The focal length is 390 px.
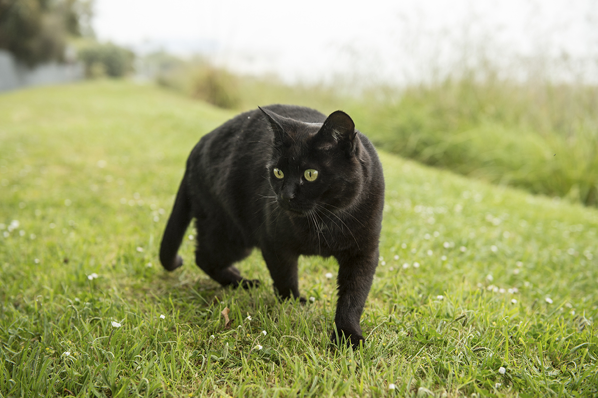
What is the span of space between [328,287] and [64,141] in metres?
6.07

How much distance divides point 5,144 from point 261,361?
6.60m

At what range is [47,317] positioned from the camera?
2029 mm

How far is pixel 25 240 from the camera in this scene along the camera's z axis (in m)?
3.04

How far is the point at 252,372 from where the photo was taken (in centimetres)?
163

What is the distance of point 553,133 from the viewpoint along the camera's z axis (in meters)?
6.19

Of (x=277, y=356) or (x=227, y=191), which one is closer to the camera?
(x=277, y=356)

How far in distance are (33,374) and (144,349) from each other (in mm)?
415

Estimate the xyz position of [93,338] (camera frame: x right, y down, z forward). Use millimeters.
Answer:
(-958, 652, 1801)

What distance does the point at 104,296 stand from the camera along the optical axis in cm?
222

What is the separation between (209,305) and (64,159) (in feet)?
14.8

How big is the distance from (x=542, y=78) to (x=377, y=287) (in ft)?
20.6

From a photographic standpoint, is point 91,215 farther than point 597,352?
Yes

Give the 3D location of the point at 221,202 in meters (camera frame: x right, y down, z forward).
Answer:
(-0.44, 0.02, 2.17)

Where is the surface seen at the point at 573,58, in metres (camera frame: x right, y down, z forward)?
(4.36, -2.23, 6.13)

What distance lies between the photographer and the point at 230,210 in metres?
2.15

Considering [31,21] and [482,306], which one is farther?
[31,21]

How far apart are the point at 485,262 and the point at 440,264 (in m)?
0.48

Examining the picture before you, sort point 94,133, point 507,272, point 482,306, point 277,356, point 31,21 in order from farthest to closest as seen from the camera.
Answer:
point 31,21 → point 94,133 → point 507,272 → point 482,306 → point 277,356

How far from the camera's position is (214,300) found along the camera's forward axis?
7.14 ft

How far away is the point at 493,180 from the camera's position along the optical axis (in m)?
6.18

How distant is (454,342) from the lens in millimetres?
1756

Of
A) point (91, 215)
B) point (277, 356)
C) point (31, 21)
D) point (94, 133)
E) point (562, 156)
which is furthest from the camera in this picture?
point (31, 21)
